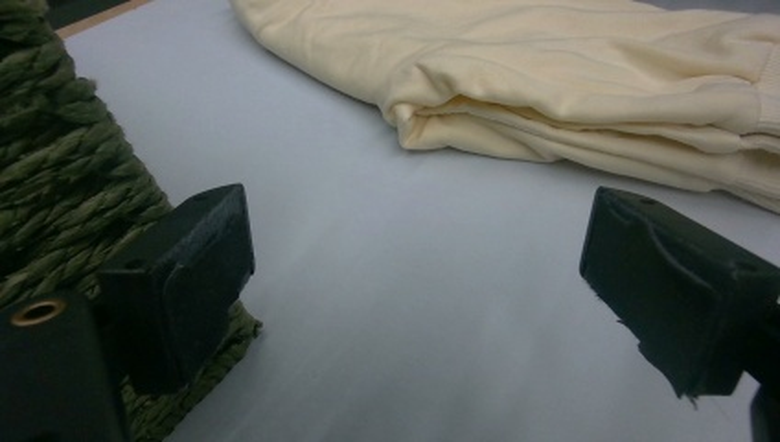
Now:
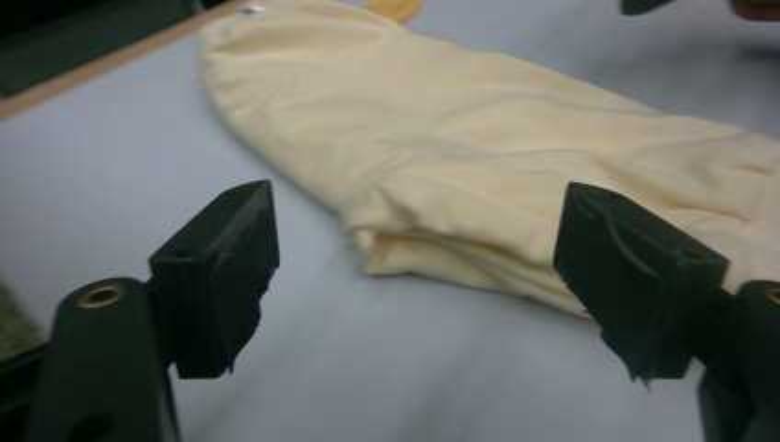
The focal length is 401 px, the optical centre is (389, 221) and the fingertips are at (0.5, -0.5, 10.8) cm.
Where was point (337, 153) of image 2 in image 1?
[372, 49]
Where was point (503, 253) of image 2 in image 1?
[532, 116]
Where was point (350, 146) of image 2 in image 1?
[384, 42]
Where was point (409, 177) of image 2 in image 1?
[444, 56]
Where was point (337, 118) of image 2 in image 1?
[369, 25]
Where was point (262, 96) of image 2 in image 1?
[294, 11]
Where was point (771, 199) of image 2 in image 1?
[777, 62]
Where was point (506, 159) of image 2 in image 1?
[533, 43]
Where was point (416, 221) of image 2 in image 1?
[453, 89]
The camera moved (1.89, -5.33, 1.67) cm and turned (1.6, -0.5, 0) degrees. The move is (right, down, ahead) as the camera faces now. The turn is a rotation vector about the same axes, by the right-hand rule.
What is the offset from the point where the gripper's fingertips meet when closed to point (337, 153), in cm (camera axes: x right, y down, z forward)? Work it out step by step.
Same point in image 1: (372, 49)
Lens distortion: small
Without the rotation = (372, 49) rotated by (-1.6, 0.5, 0) degrees = (376, 62)
Parallax in y = 62 - 153 = -91 px
Pixels from centre = 62 - 221 = -159 px
Depth = (focal length · move down - pixels from centre · move ahead) / parallax = (401 · (-5.33) - (-159) · 1.67) / (-91) = (-2137.33 - (-265.53)) / (-91) = -1871.8 / (-91) = 20.6 cm
Right of the camera = (x - centre x) · depth / focal length = (337 - 389) · 20.6 / 401 = -2.7 cm
Down from the camera = (y - centre y) · depth / focal length = (153 - 221) · 20.6 / 401 = -3.5 cm
From the fingertips = (right, down, depth) - fingertips = (-2.7, -3.5, 20.6) - (0.5, -0.5, 10.8) = (-3.2, -3.0, 9.8) cm
If I closed now, would that point be between the fingertips? no
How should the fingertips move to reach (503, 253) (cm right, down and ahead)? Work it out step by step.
Same point in image 1: (532, 116)
Lens distortion: small
Without the rotation = (532, 116) rotated by (-1.6, 0.5, 0) degrees = (535, 128)
Parallax in y = 128 - 253 = -125 px
Pixels from centre = 128 - 221 = -93 px
Depth = (focal length · move down - pixels from centre · move ahead) / parallax = (401 · (-5.33) - (-93) · 1.67) / (-125) = (-2137.33 - (-155.31)) / (-125) = -1982.02 / (-125) = 15.9 cm
Right of the camera = (x - centre x) · depth / focal length = (503 - 389) · 15.9 / 401 = 4.5 cm
Down from the camera = (y - centre y) · depth / focal length = (253 - 221) · 15.9 / 401 = 1.3 cm
From the fingertips = (right, down, depth) - fingertips = (4.5, 1.3, 15.9) - (0.5, -0.5, 10.8) = (4.0, 1.8, 5.1) cm
If I closed now, would that point be between the fingertips? no
